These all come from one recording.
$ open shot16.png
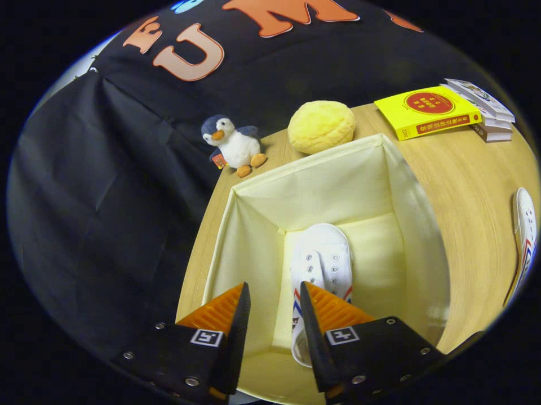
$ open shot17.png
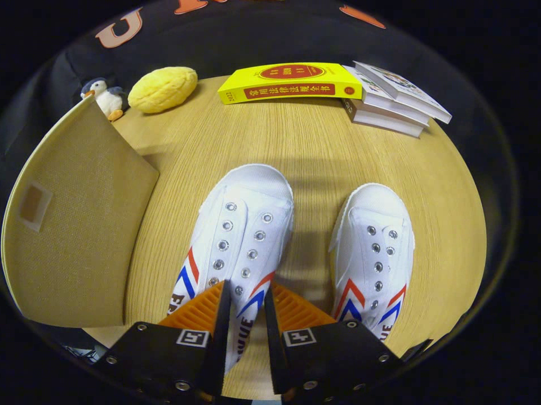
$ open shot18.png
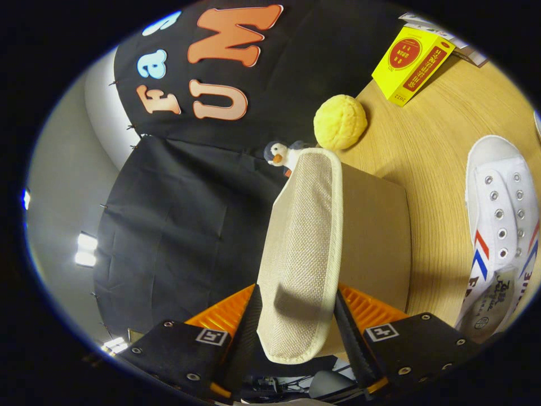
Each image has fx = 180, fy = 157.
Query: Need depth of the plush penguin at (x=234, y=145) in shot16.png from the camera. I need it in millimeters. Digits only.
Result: 504
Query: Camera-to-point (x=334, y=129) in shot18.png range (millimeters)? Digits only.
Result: 382
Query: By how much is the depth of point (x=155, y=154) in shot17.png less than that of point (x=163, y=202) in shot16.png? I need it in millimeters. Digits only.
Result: 522
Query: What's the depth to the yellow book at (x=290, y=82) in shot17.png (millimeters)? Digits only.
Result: 254
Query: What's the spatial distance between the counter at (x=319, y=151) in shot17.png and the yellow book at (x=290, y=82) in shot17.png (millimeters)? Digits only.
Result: 160
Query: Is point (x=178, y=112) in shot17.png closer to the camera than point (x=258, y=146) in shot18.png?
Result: yes
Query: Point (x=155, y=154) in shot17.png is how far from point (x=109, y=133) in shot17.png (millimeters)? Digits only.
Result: 141
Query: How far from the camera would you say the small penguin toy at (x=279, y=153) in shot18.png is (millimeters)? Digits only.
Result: 629
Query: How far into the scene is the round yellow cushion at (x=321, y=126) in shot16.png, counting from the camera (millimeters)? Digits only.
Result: 342
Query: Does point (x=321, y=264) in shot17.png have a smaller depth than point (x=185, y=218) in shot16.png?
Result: yes
